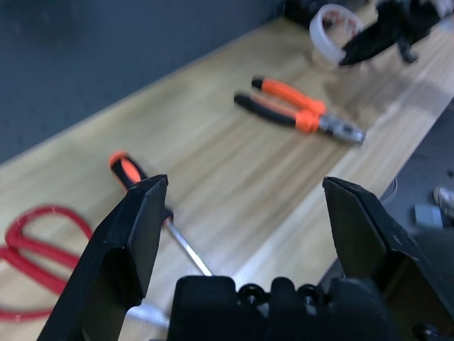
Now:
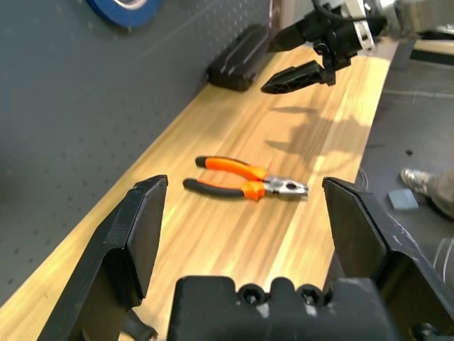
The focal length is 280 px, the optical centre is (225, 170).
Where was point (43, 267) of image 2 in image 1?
[76, 130]
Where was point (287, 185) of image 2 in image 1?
[343, 128]
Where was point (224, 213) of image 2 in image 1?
[269, 135]
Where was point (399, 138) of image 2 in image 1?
[444, 156]
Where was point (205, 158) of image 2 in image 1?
[263, 79]
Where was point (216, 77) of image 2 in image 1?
[293, 11]
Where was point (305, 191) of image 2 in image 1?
[361, 139]
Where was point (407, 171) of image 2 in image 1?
[442, 190]
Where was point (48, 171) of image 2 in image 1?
[109, 27]
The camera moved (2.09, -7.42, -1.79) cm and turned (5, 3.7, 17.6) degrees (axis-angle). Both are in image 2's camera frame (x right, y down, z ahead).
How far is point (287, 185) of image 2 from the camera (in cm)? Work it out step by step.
In image 1: (343, 128)
Lens distortion: small
Corrected for the turn = (343, 128) rotated by (-5, -3.7, -17.6) degrees = (307, 123)
Disparity in y = 123 - 185 = -62 px
Pixels from centre = 123 - 170 = -47 px
Depth = (focal length × move down - pixels from centre × move ahead) / disparity = (280 × (-7.42) - (-47) × (-1.79)) / (-62) = (-2077.6 - 84.13) / (-62) = -2161.73 / (-62) = 34.9 cm
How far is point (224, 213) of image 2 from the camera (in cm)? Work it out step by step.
In image 1: (269, 135)
Lens distortion: small
Corrected for the turn = (269, 135) rotated by (-5, -3.7, -17.6) degrees = (242, 151)
Disparity in y = 151 - 213 = -62 px
Pixels from centre = 151 - 170 = -19 px
Depth = (focal length × move down - pixels from centre × move ahead) / disparity = (280 × (-7.42) - (-19) × (-1.79)) / (-62) = (-2077.6 - 34.01) / (-62) = -2111.61 / (-62) = 34.1 cm
